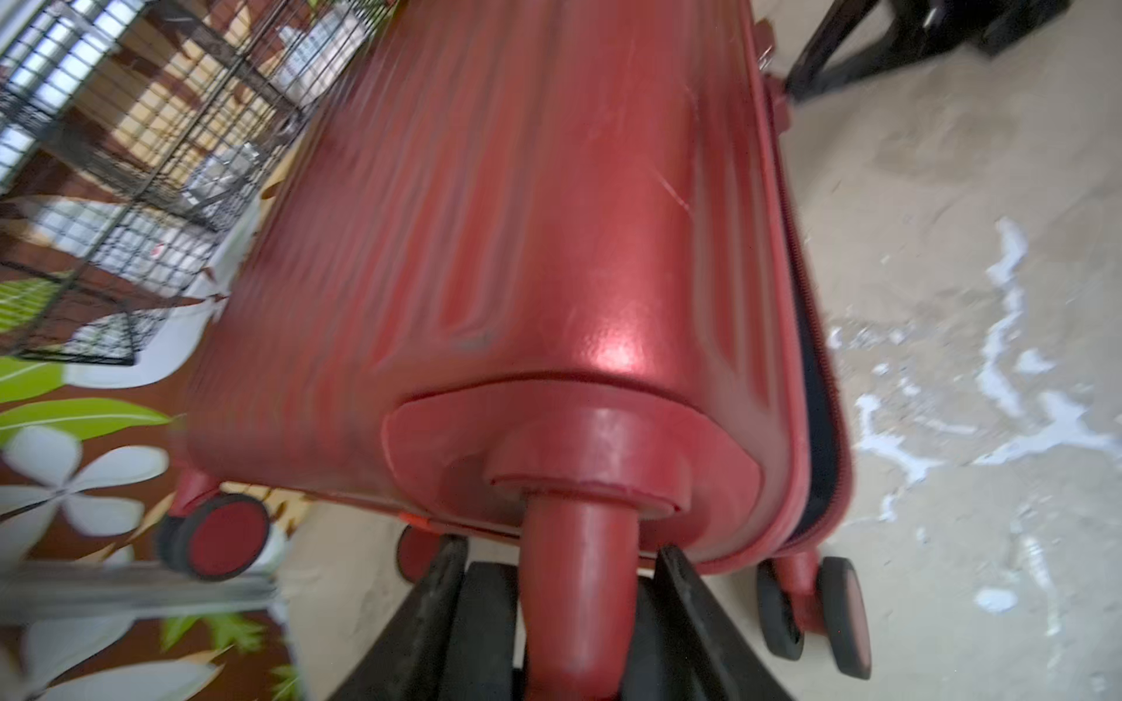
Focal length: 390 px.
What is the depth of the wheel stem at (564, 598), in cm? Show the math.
Actual size ≈ 1.8 cm
Opposite edges: (521, 597), (634, 601)
Size in pixels = √((634 - 521)² + (601 - 597)²) = 113 px
Depth = focal length · actual size / size in pixels = 390 · 1.8 / 113 = 6.2 cm
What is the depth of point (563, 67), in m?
0.093
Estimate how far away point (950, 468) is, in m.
0.256
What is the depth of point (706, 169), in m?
0.092
